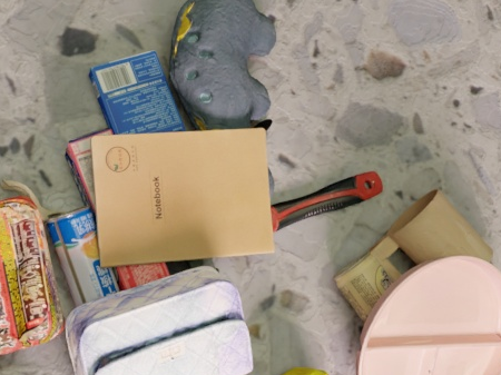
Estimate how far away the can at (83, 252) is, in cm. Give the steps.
Edge pixels: (65, 212), (96, 299)
Real size ≈ 10.4 cm
Size in the image = √((96 - 65)² + (299 - 212)²) = 92 px
Focal length ≈ 1020 px
Depth = focal length × real size / size in the image = 1020 × 10.4 / 92 = 115.3 cm
